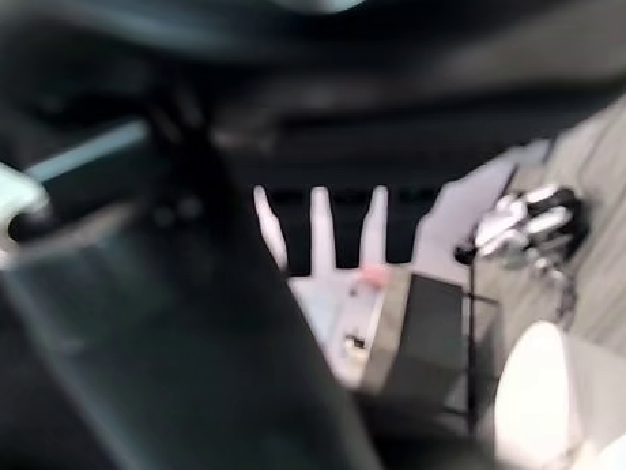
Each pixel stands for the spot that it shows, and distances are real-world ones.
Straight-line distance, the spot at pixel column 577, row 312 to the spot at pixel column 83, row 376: one hundred fifty-nine centimetres.
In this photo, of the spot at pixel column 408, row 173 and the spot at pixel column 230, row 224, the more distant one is the spot at pixel column 408, row 173.
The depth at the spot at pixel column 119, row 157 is six centimetres.
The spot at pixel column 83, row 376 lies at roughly six centimetres from the camera.
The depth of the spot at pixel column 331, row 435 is seven centimetres.
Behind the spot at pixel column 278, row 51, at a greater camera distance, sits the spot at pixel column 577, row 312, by one hundred twenty-six centimetres.
